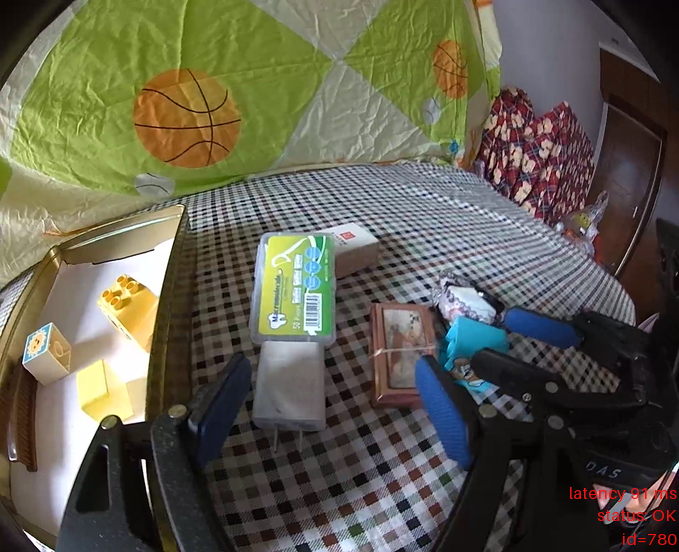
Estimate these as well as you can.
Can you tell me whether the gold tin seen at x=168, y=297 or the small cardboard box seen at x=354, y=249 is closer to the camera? the gold tin
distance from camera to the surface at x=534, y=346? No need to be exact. 17 centimetres
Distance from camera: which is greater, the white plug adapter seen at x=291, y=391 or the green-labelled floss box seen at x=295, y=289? the green-labelled floss box
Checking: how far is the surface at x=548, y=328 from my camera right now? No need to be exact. 12 centimetres
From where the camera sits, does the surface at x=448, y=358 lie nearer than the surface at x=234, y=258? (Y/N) Y
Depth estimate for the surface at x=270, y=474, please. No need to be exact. 10 centimetres
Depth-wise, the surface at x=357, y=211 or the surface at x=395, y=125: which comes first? the surface at x=357, y=211
